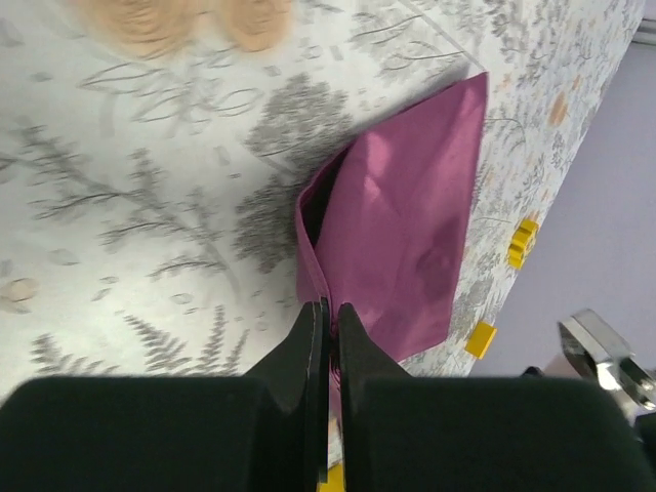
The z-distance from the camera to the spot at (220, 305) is 20 cm.
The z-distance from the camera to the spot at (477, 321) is 64 cm.
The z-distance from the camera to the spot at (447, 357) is 58 cm.
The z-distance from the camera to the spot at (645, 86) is 70 cm.
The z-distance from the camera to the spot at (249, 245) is 20 cm.
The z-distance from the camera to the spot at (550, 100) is 47 cm.
